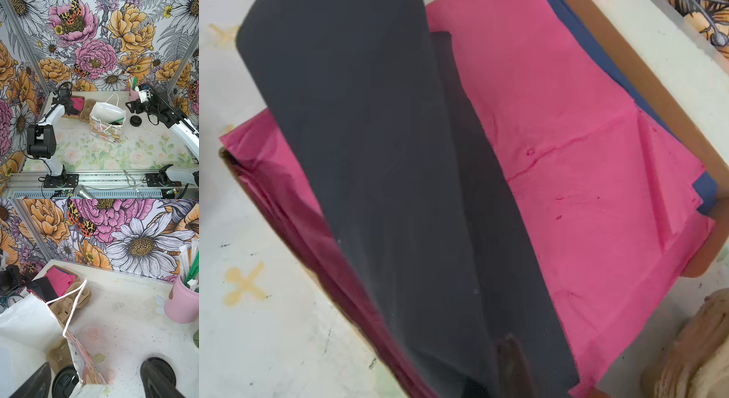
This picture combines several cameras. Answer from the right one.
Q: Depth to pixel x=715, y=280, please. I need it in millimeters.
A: 281 mm.
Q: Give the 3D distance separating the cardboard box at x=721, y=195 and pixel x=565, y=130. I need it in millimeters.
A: Best guess: 113 mm.
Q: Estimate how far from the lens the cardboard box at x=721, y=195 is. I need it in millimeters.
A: Close to 240 mm.
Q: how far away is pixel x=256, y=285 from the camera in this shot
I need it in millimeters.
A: It's about 228 mm away.
